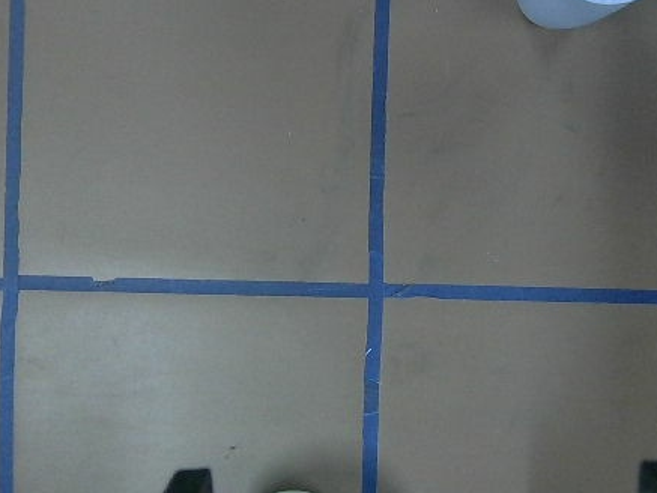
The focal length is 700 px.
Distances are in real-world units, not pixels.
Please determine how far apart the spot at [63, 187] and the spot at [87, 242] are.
Close to 40 millimeters.
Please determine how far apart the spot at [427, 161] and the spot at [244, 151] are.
Close to 122 millimeters.
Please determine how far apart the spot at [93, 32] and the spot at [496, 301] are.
Close to 322 millimeters.
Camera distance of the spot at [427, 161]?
Depth: 463 millimeters.
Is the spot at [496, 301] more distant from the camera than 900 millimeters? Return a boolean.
False
